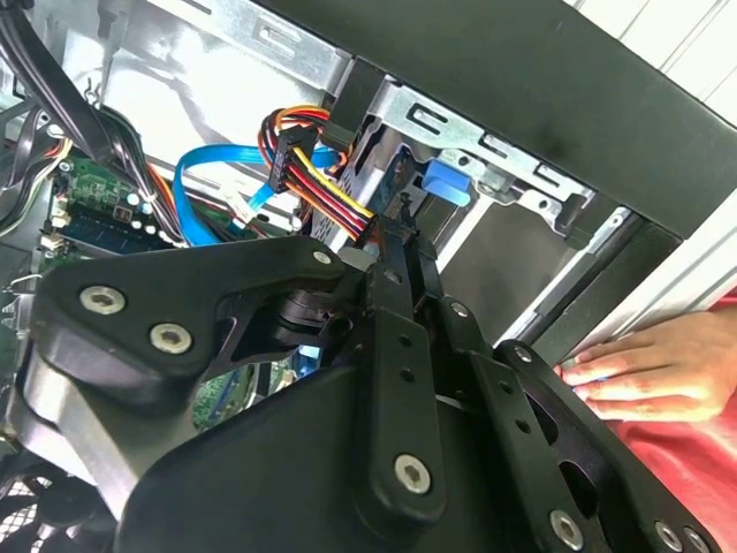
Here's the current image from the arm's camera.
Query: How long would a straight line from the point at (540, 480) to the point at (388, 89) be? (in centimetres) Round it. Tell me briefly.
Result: The distance separating the point at (540, 480) and the point at (388, 89) is roughly 11 cm.
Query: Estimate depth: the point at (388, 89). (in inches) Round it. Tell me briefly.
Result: Seen from the camera, the point at (388, 89) lies at a depth of 5 in.
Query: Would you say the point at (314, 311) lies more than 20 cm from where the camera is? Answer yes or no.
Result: No.
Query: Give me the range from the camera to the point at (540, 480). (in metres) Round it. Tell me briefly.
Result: The point at (540, 480) has a depth from the camera of 0.07 m.
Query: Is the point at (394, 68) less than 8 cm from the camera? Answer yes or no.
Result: No.
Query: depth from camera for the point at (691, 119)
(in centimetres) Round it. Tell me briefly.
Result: Relative to the camera, the point at (691, 119) sits at a depth of 14 cm.
